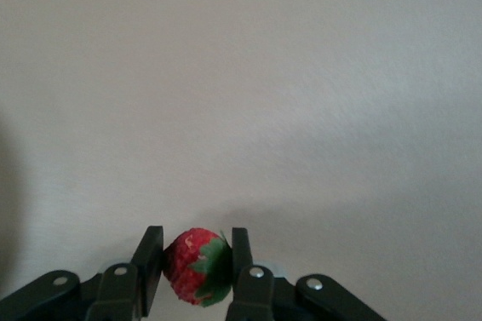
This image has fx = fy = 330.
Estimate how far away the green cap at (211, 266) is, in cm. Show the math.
True size ≈ 2.5 cm
Edge pixels: (207, 243), (218, 301)
Size in pixels = √((218 - 207)² + (301 - 243)²) = 59 px
Depth = focal length · true size / size in pixels = 330 · 2.5 / 59 = 14.0 cm
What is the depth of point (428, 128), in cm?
22.5
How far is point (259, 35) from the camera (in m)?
0.231
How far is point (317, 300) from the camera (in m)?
0.101
